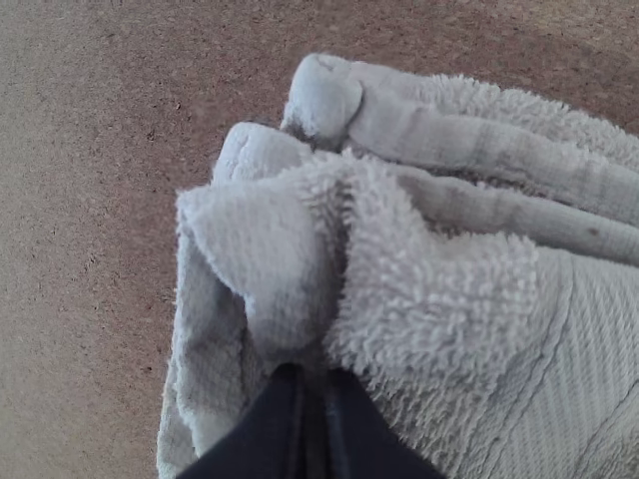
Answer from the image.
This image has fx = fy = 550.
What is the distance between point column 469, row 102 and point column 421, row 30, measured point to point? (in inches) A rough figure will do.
1 in
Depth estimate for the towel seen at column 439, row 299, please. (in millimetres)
83 mm
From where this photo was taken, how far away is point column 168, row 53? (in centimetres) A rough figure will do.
13 cm
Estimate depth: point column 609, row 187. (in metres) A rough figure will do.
0.09 m
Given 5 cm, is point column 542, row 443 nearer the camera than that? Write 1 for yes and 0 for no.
0
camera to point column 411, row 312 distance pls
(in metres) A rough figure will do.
0.08 m
